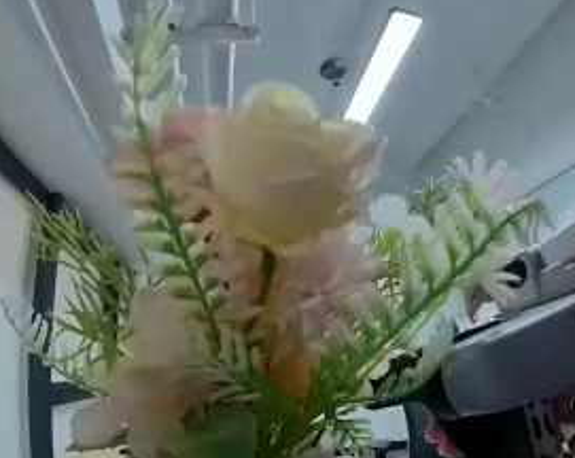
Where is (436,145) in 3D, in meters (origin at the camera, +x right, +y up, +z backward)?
(1.850, 1.107, -4.031)

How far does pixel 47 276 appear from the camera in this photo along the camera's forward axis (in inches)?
45.33

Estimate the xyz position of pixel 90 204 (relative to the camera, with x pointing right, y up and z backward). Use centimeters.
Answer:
(-95.7, 16.4, -144.1)

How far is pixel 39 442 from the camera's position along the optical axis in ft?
2.80

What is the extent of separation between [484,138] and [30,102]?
390.3cm

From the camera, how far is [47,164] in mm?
1113

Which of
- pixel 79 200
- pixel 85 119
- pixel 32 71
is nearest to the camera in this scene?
pixel 32 71

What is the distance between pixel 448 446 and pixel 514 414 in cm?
4.1

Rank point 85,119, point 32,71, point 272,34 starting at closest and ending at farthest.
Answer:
1. point 32,71
2. point 85,119
3. point 272,34

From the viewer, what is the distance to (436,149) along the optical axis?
4098 mm

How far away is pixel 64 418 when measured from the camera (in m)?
1.16

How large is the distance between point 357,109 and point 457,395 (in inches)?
108.50

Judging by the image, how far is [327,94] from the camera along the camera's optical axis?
123.31 inches

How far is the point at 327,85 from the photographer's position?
3.04 metres

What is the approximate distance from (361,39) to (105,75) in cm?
217.8

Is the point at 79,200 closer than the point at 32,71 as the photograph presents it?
No

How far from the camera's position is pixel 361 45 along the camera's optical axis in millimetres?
2655

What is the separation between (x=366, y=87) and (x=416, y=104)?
1.22 m

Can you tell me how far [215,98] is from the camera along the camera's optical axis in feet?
4.22

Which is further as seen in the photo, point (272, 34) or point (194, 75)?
point (272, 34)

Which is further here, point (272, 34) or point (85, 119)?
point (272, 34)

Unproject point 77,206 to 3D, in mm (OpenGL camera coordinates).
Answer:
(-1032, 161, -1438)

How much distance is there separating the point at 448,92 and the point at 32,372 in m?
3.95
